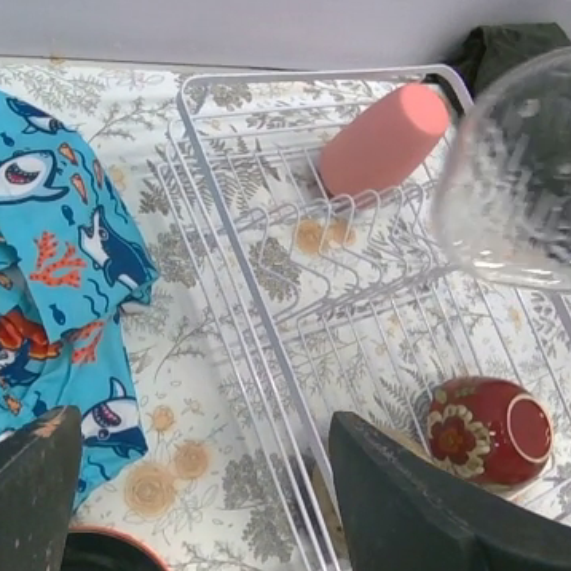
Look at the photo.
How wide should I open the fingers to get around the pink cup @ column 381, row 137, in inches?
3 in
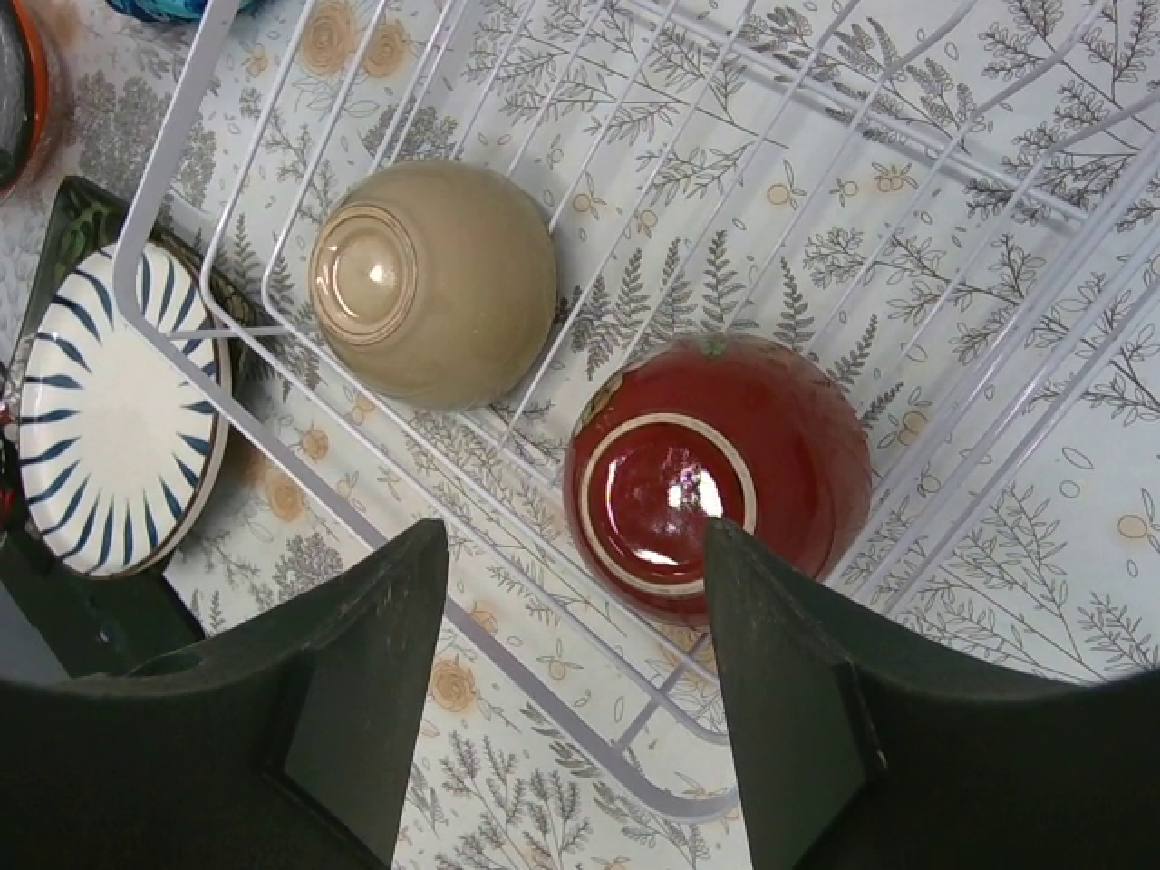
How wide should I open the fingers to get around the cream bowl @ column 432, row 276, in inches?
4 in
